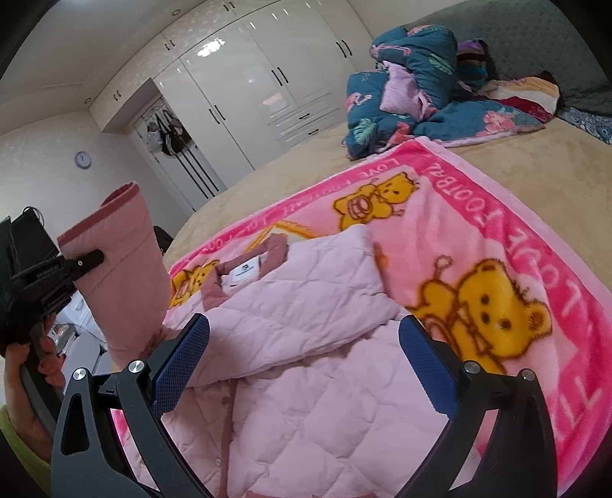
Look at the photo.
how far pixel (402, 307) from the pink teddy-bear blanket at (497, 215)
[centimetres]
23 centimetres

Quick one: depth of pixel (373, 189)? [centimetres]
54 centimetres

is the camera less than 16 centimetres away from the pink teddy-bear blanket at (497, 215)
no

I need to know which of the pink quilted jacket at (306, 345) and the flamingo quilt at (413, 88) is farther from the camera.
the flamingo quilt

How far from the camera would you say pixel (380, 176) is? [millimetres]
585 millimetres

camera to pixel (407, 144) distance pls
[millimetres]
620 millimetres

